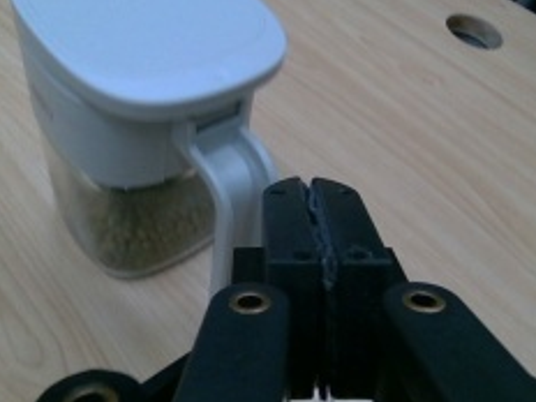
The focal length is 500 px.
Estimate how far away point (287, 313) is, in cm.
7.0
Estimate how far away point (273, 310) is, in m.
0.070
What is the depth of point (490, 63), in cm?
40.2
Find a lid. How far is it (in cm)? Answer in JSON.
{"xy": [151, 28], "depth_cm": 15.0}
